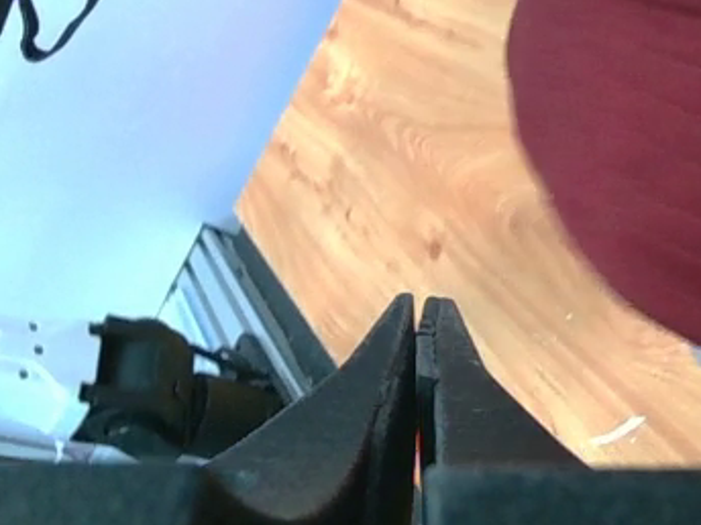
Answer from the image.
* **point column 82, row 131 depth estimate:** 0.86 m
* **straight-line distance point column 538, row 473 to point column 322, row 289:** 0.67 m
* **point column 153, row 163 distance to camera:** 0.90 m
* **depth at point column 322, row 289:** 0.70 m
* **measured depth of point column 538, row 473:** 0.03 m
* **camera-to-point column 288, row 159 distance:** 0.83 m
